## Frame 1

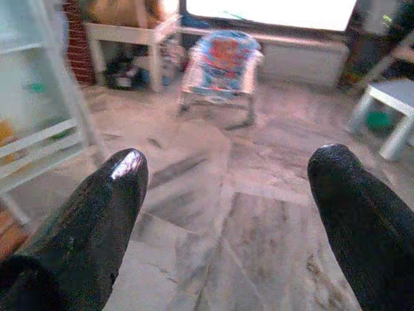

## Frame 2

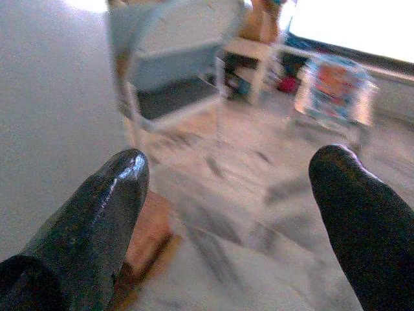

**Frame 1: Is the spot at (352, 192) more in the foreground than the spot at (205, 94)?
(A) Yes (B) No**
A

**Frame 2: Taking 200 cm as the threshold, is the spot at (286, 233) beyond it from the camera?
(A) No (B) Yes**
A

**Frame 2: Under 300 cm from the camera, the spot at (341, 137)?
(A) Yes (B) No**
A

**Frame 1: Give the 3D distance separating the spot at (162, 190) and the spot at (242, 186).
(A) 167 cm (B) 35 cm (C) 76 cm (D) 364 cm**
B

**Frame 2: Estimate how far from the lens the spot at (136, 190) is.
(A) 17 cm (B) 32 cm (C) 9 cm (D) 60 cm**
C

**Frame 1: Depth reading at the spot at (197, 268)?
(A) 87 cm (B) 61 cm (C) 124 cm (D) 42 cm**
A

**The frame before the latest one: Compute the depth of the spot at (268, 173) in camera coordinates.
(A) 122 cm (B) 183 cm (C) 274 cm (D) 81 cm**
A

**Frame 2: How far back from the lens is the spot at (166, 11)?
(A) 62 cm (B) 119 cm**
A

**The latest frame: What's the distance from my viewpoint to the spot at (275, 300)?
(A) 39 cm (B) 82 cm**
B

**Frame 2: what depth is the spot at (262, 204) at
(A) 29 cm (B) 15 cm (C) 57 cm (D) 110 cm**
D

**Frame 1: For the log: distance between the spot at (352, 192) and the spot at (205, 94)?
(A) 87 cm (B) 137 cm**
B

